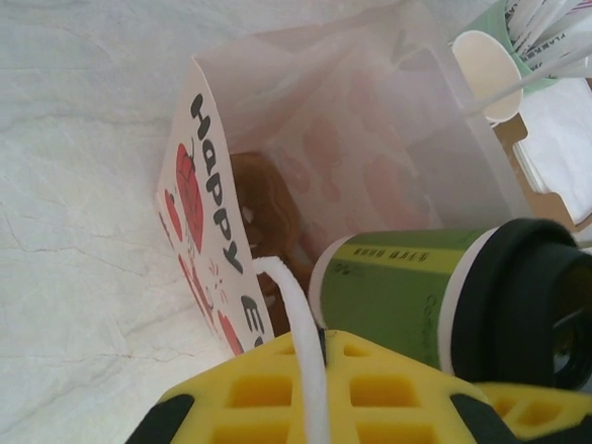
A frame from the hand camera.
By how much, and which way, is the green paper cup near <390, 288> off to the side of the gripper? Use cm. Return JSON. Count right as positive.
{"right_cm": 2.9}

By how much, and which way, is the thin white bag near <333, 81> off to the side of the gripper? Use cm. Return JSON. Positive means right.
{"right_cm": 0.9}

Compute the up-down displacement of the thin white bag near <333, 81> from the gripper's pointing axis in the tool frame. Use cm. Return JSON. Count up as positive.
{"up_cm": 3.1}

